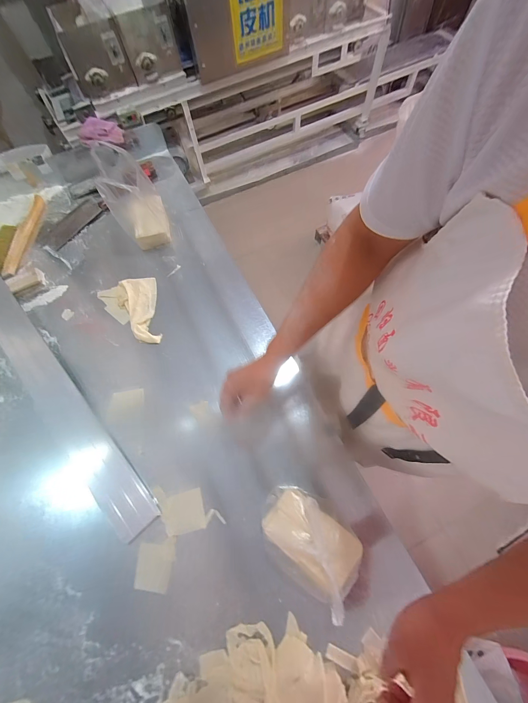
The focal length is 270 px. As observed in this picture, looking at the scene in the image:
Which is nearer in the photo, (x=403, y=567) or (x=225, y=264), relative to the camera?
(x=403, y=567)

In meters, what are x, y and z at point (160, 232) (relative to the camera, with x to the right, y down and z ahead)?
(-0.315, -0.363, 0.827)

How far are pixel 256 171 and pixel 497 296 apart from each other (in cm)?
271.3

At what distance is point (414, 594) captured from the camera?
18.84 inches

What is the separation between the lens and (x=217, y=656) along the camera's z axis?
47.7 cm

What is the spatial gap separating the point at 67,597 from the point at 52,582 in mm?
44

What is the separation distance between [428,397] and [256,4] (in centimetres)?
220.8

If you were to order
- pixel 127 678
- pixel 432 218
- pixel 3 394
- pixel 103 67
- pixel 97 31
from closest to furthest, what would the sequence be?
1. pixel 432 218
2. pixel 127 678
3. pixel 3 394
4. pixel 97 31
5. pixel 103 67

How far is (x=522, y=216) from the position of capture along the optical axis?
15.8 cm

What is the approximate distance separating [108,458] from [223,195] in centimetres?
224.2

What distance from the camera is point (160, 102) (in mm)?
1555

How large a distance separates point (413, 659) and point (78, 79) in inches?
89.15

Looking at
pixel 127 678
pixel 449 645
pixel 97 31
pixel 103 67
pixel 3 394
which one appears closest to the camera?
pixel 449 645

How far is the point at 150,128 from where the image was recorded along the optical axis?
967 millimetres

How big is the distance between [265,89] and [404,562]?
2970mm

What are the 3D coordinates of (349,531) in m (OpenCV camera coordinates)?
(0.157, 0.330, 0.496)

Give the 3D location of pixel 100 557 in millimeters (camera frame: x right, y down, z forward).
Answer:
(-325, 411, 539)

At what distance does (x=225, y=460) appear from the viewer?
604 millimetres

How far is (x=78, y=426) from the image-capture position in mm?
676

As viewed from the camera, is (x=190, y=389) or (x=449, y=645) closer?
(x=449, y=645)

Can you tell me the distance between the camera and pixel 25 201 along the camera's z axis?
0.936m

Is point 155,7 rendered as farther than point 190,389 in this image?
Yes

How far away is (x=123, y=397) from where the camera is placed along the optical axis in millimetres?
649
